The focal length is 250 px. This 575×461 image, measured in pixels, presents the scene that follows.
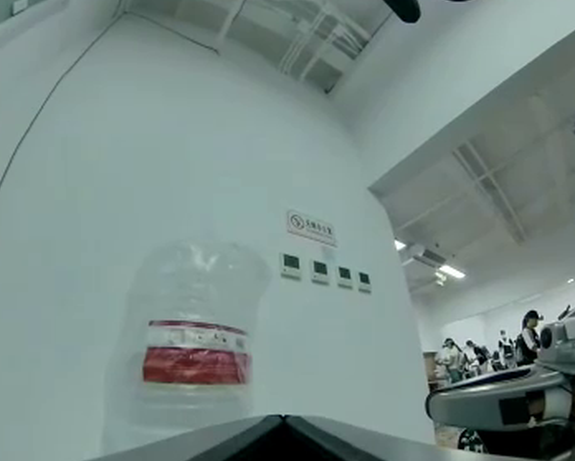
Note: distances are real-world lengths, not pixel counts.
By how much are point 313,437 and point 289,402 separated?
711mm

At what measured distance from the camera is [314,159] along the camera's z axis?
1.45 metres

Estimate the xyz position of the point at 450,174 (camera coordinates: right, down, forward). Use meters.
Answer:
(2.210, -0.860, 3.145)

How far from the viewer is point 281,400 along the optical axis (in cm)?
61.4

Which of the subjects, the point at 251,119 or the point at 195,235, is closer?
the point at 195,235

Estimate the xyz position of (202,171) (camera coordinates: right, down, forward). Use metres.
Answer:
(-0.315, -0.229, 0.926)

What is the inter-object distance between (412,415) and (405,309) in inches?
21.38

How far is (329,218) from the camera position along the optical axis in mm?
1213

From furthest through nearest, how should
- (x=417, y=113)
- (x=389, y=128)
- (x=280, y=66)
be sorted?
(x=280, y=66) → (x=389, y=128) → (x=417, y=113)

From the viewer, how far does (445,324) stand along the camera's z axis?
4988mm

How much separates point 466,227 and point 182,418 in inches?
198.23

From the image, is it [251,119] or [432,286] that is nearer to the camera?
[251,119]

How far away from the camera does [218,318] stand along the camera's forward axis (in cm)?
41.0

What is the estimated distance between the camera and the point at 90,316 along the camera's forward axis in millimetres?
476

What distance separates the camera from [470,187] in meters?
3.29

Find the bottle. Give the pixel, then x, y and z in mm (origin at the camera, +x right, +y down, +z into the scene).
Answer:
(194,349), at (-153, 186, 354)

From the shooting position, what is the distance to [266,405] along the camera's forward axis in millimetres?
586

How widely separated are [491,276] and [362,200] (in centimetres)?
509.7
